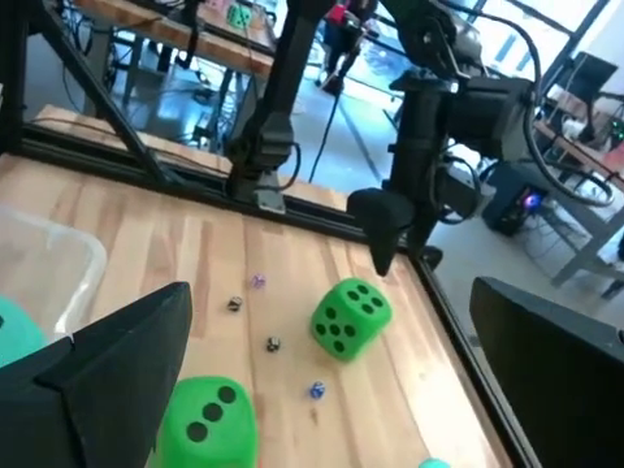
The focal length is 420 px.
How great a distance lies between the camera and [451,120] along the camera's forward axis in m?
0.42

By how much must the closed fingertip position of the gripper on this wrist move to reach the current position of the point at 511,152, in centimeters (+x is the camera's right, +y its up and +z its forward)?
(17.9, 9.4, 29.1)

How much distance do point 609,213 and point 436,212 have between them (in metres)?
3.37

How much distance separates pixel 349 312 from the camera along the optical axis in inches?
21.14

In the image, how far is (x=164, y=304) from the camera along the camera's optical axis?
0.290ft

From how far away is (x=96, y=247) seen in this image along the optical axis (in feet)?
1.14

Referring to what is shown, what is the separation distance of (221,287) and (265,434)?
0.21m

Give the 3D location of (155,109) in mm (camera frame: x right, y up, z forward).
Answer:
(-976, 773, 2606)

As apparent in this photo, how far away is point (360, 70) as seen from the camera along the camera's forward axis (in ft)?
15.47

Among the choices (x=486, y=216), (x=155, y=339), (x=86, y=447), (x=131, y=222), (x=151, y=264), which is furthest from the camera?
(x=486, y=216)

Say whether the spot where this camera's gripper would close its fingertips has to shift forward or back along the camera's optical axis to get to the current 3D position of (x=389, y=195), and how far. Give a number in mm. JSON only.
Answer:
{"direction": "forward", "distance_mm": 322}

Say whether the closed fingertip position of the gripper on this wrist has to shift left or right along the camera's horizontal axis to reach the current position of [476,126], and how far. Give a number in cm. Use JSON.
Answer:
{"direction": "right", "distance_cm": 14.7}

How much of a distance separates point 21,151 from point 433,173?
588 millimetres

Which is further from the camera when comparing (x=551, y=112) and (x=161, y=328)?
(x=551, y=112)

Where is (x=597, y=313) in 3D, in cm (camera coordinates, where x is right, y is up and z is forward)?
(205.3, -57.5, 307.9)

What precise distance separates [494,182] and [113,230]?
12.177 feet

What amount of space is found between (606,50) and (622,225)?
2.03m

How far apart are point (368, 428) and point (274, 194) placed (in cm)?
43.3

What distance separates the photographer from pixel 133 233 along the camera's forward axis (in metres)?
0.59

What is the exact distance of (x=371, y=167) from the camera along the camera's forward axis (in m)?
3.66

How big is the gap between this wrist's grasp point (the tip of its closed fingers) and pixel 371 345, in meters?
0.53

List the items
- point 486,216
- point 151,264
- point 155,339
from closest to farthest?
point 155,339
point 151,264
point 486,216

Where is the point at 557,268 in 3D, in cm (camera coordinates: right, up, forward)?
(198.1, -27.8, 346.1)

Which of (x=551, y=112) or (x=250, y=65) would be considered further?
(x=551, y=112)

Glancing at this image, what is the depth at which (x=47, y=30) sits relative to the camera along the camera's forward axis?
52.6 centimetres

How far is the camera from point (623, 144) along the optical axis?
346.7cm
